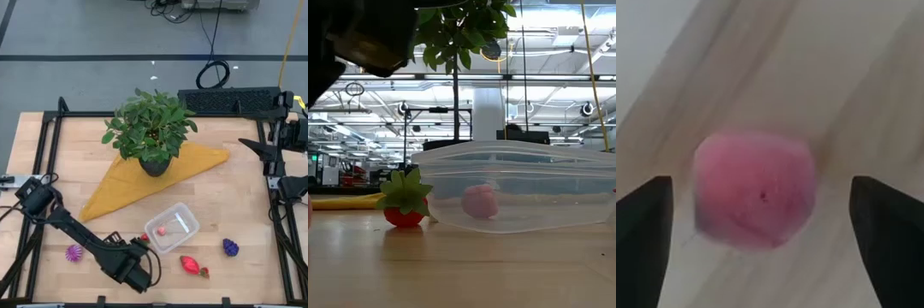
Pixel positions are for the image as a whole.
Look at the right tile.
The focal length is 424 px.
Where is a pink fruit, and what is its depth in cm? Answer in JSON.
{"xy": [753, 189], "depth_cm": 10.3}
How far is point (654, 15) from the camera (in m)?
0.111
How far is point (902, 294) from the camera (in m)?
0.081
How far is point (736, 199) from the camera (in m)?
0.103
